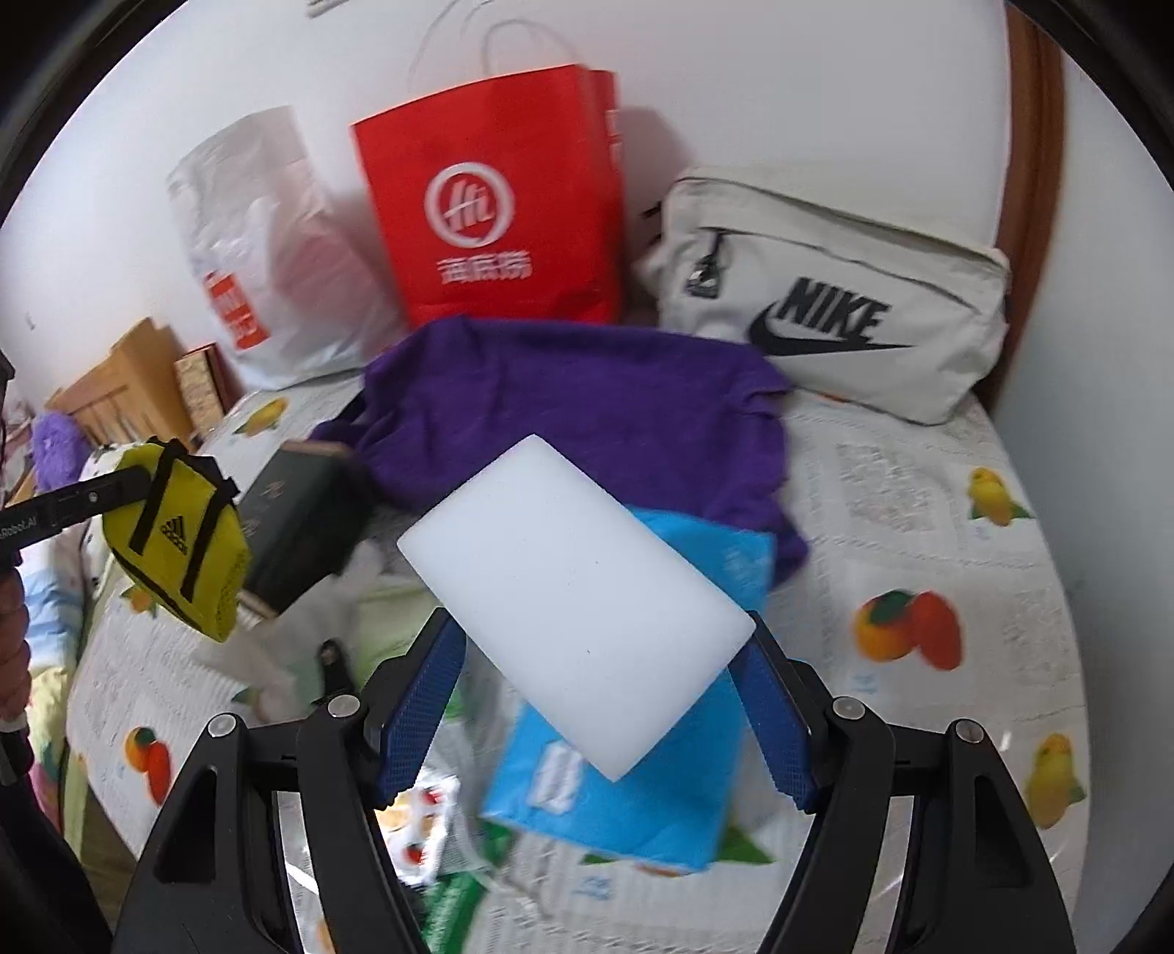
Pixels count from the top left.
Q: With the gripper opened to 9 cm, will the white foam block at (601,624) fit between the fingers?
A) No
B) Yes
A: B)
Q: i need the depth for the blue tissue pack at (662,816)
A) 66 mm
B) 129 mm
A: B)
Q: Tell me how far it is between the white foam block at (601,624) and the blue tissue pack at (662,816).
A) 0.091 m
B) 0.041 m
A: A)
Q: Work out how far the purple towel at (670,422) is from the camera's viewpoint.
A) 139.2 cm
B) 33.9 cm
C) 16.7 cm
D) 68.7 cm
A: B)
